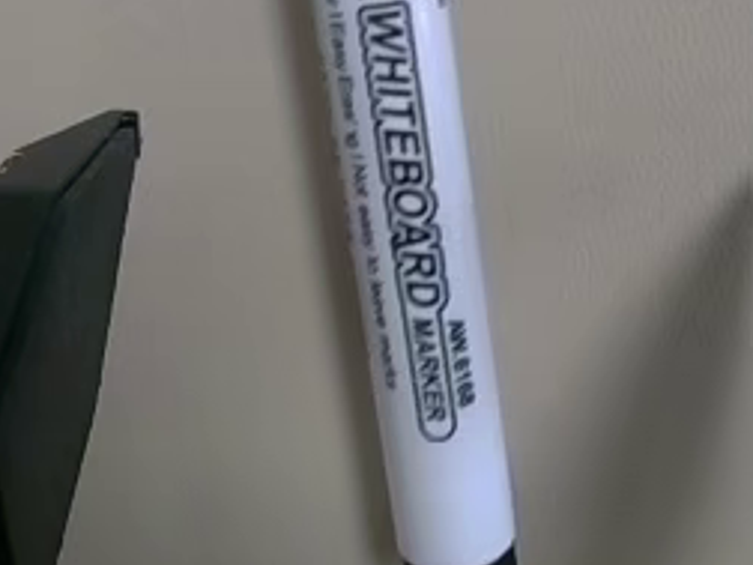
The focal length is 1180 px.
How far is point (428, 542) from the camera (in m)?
0.142
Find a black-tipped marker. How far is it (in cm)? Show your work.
Pixel: (392, 261)
Edge pixels: (327, 84), (457, 64)
Size in pixels = sqrt((457 - 327)**2 + (84 - 64)**2) = 132 px
Actual size ~ 1.4 cm
Distance from the camera = focal length * actual size / size in pixels = 1180 * 1.4 / 132 = 12.5 cm
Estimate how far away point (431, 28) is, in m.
0.125
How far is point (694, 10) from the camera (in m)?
0.137
